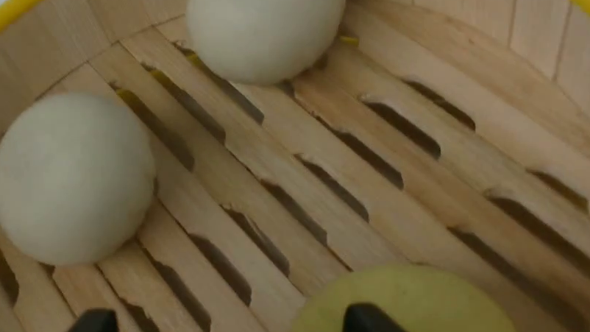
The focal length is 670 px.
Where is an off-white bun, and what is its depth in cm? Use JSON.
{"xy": [73, 165], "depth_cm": 19.2}
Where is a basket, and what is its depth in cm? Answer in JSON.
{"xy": [449, 152], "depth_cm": 20.4}
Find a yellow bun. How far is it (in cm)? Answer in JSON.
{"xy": [442, 310], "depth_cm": 14.4}
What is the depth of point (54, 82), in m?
0.255
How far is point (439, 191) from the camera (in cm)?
19.7
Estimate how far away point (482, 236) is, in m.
0.187
